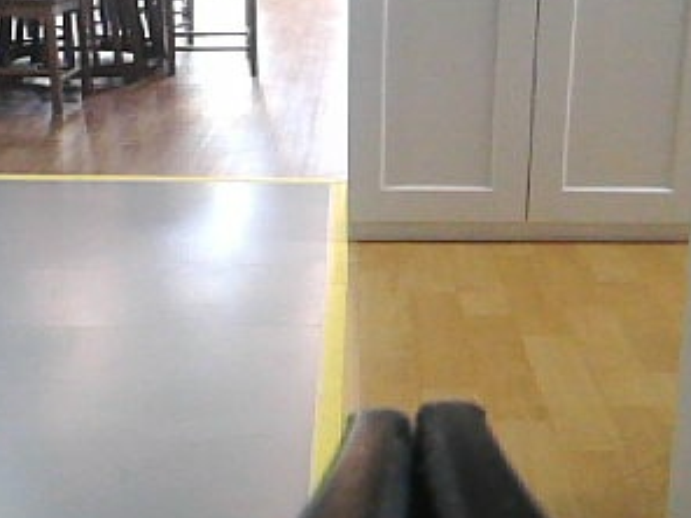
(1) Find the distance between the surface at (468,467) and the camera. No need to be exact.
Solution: Estimated at 10 cm.
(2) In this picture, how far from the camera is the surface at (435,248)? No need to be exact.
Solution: It's about 269 cm away.
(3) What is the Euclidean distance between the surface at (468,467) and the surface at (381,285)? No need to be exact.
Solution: Straight line: 240 cm.
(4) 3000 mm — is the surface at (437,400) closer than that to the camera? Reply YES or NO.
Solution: YES
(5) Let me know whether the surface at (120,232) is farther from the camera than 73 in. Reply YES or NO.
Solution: YES
